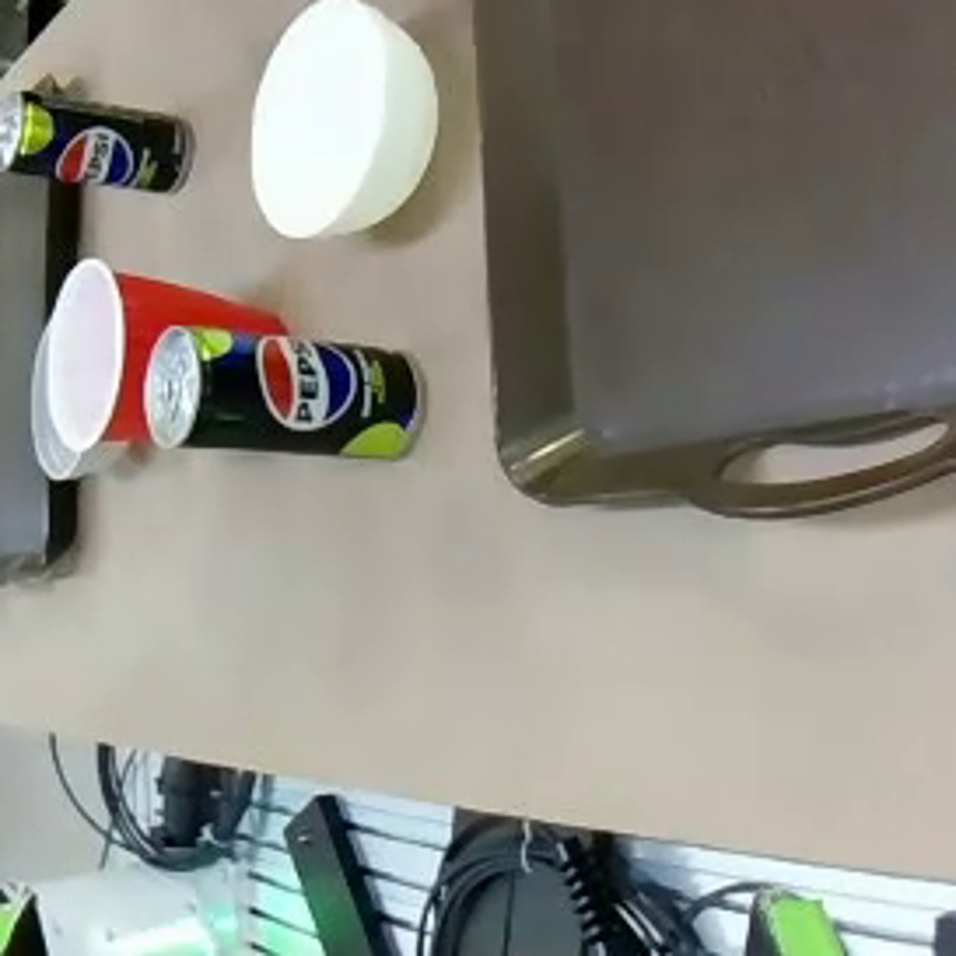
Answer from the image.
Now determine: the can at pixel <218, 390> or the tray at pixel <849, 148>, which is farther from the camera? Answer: The can is more distant.
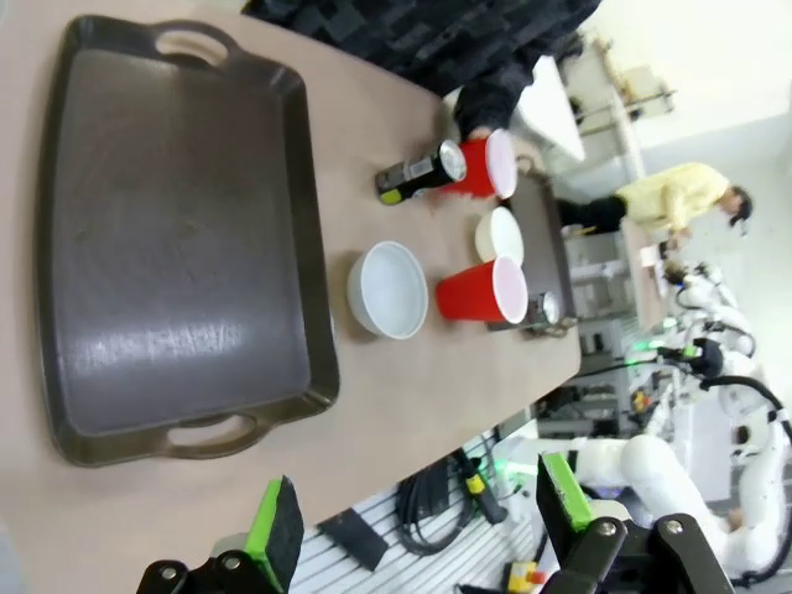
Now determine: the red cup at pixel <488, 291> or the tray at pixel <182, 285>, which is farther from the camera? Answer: The red cup is more distant.
